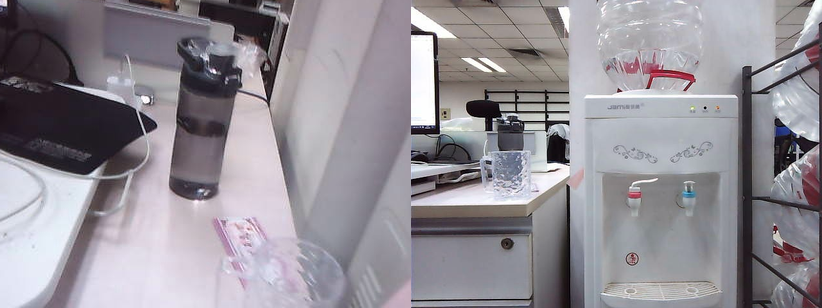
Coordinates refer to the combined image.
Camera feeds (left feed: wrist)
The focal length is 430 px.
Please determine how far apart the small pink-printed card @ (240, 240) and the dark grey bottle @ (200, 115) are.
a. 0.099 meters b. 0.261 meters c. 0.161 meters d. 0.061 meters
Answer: c.
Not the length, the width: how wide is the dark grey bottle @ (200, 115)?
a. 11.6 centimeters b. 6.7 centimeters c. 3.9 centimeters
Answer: b.
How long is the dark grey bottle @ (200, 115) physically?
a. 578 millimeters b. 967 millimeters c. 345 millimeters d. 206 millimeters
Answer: d.
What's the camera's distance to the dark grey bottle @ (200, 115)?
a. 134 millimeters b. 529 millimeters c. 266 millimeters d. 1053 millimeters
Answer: b.
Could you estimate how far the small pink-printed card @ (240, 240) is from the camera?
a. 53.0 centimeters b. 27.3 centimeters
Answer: a.
